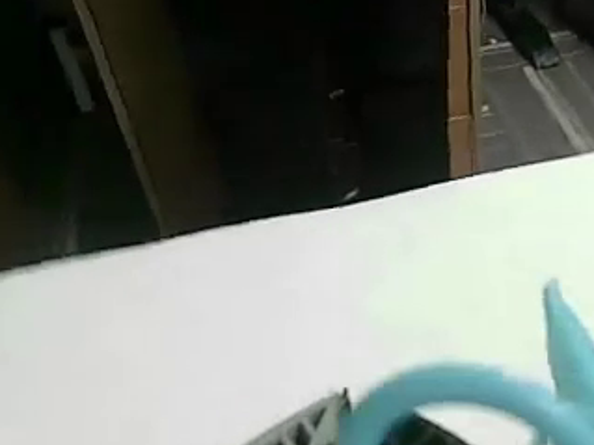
What's the distance to pixel (23, 423) from the camera position? Answer in centimeters. A rough figure will do. Number only.
36
What's the distance to pixel (187, 267) from the camera position? Answer in centimeters. A rough figure will do. Number only.
42
What's the distance to pixel (144, 123) from the camera position? Answer in centimeters. A rough figure will do. Number only.
141
